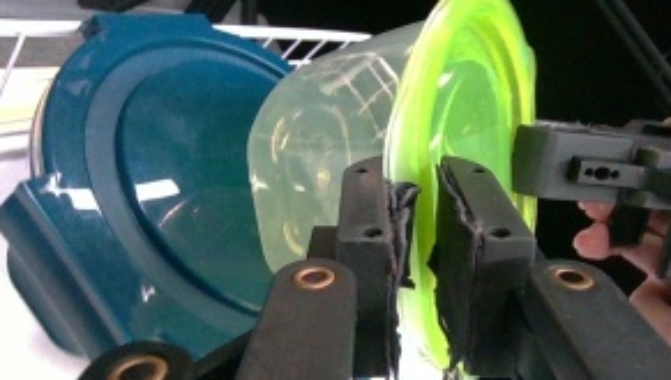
* **nearer to lens (point <289, 369> / point <102, 5>):** Point <289, 369>.
* **point <513, 84> depth (from camera):** 6.8 in.
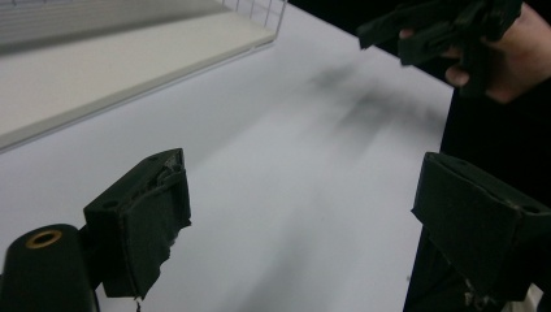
* **nearer to lens (point <280, 39> / point <99, 180>):** Point <99, 180>.
* **point <9, 222> depth (from camera):** 5.8 in.
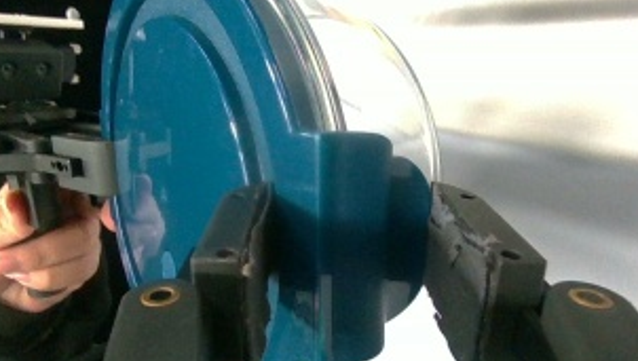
* **nearer to lens (point <358, 233> / point <531, 210>):** Point <358, 233>.
* **point <320, 237> depth (from camera):** 3.2 in.
